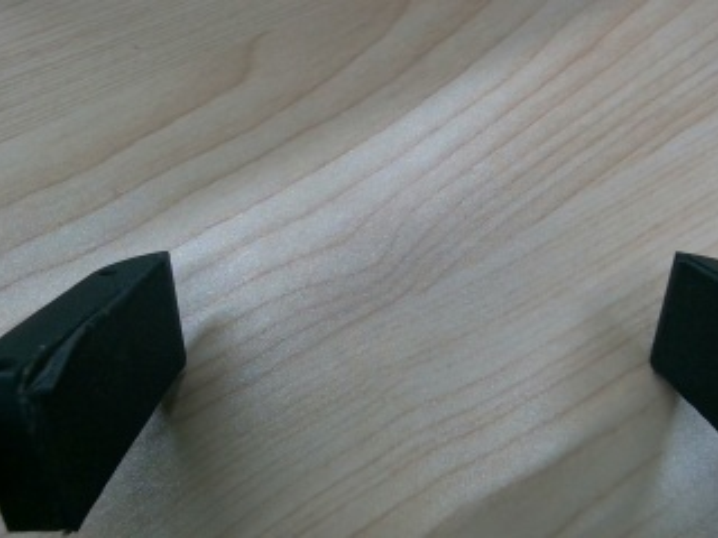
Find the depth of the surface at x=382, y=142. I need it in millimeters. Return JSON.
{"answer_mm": 161}

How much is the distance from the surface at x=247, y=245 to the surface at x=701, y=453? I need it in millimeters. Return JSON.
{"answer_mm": 134}

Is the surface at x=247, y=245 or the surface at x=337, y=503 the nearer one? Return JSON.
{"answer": "surface at x=337, y=503"}

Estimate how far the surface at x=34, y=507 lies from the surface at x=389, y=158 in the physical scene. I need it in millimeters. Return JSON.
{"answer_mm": 127}

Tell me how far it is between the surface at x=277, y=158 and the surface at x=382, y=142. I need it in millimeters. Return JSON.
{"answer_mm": 35}

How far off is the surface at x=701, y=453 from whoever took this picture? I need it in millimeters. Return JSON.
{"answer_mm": 120}

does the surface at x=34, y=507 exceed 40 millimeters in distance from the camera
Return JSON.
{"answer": true}

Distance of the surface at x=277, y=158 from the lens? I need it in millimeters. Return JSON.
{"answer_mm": 159}

